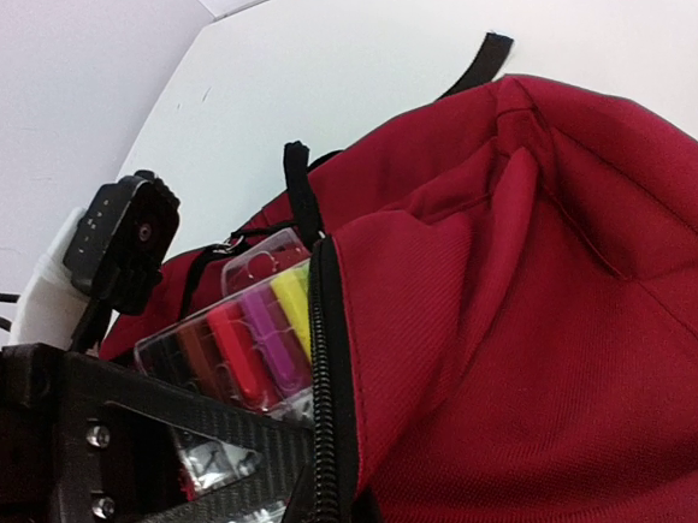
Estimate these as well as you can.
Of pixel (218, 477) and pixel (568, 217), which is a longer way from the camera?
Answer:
pixel (568, 217)
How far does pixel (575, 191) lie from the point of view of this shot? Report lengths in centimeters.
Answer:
19.5cm
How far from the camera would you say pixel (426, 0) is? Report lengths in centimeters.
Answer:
35.5cm
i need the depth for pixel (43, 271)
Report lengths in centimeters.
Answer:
12.7cm
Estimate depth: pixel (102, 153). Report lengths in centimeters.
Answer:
55.1cm
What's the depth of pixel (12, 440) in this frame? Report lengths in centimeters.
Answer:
8.0cm
